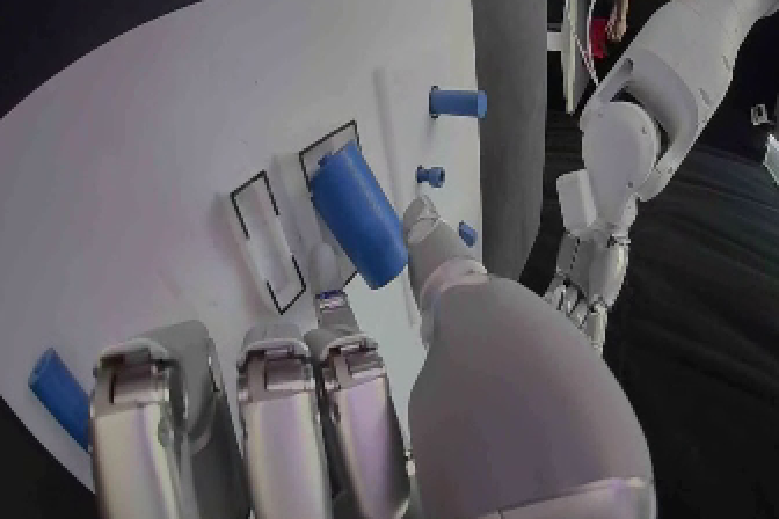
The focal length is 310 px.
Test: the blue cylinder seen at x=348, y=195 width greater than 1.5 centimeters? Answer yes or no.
Yes.
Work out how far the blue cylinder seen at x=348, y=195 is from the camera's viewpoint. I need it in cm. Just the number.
15.0
